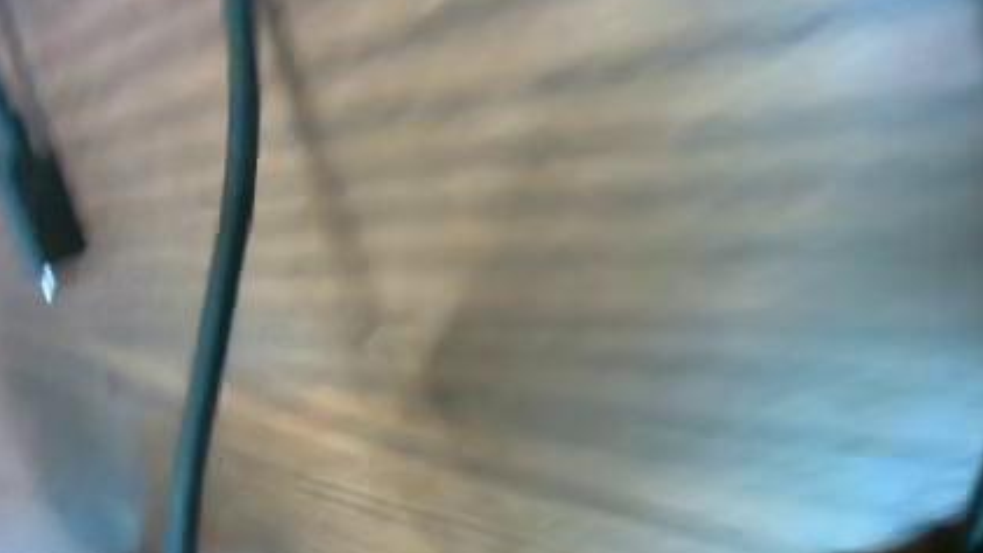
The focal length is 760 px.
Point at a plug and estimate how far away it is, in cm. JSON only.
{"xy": [36, 194], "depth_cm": 15.1}
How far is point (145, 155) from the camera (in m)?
0.14
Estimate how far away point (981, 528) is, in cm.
8.8
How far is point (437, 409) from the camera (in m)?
0.13
